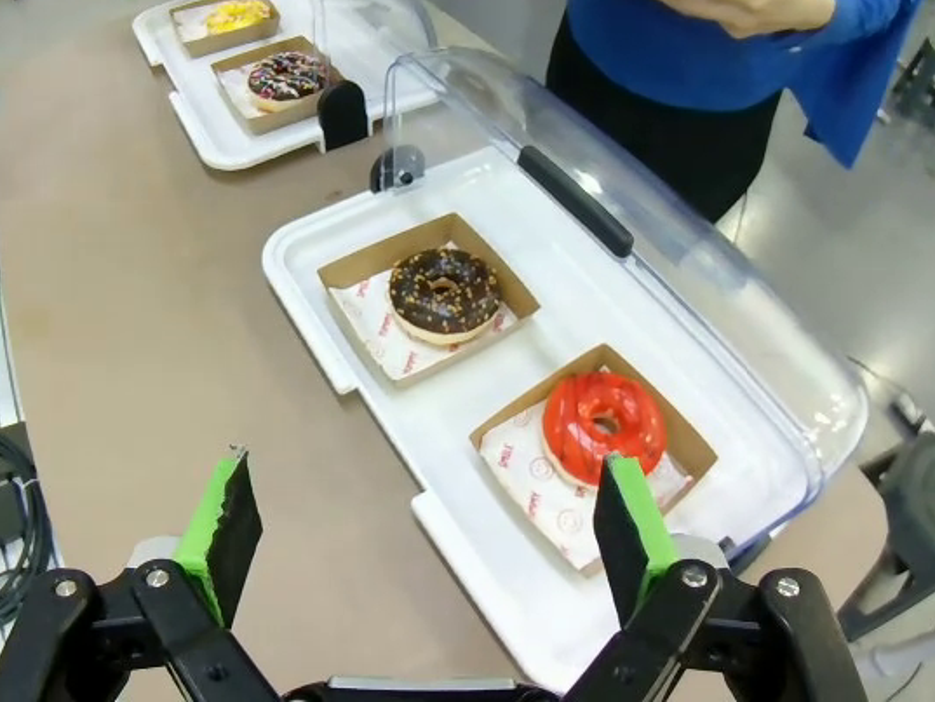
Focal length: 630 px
gripper aperture needed for the chocolate donut near 444,293?
Answer: I'd say 9cm.
From the camera, how far is the chocolate donut near 444,293?
Answer: About 51cm from the camera.
